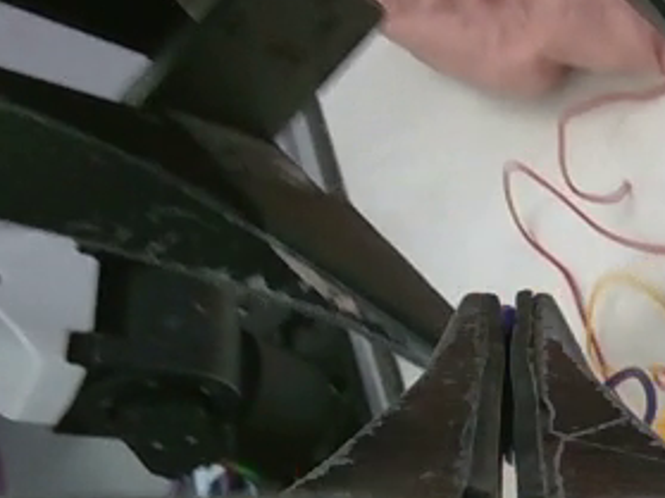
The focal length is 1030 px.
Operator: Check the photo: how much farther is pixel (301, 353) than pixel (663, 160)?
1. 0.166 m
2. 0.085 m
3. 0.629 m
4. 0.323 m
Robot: 2. 0.085 m
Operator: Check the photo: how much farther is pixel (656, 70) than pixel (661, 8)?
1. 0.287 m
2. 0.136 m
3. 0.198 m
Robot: 1. 0.287 m
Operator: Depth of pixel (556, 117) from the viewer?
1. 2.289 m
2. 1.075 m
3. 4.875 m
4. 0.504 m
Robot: 4. 0.504 m
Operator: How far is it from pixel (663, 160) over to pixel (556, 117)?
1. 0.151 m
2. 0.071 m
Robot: 2. 0.071 m
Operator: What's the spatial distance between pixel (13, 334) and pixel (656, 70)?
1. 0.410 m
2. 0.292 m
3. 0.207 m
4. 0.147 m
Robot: 2. 0.292 m
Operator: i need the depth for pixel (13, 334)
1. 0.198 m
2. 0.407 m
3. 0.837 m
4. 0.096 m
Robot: 2. 0.407 m
